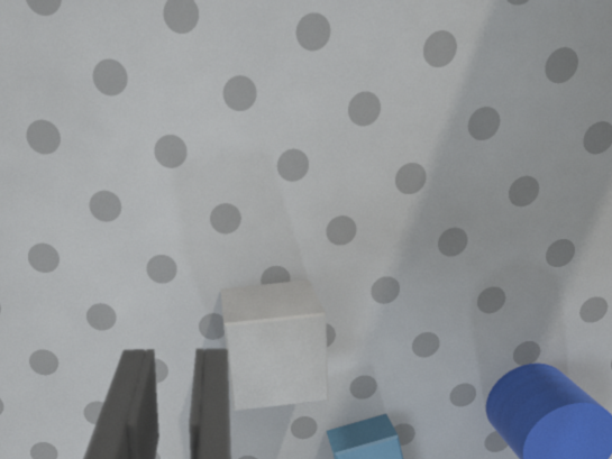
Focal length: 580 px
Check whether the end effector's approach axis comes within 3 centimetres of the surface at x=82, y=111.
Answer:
No.
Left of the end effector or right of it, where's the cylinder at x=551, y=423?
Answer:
right
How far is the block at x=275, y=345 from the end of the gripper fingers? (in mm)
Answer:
60
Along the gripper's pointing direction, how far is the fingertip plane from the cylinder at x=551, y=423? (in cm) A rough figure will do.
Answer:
6
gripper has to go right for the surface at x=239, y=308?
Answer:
Yes.
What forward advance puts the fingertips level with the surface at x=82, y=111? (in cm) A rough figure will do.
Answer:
8
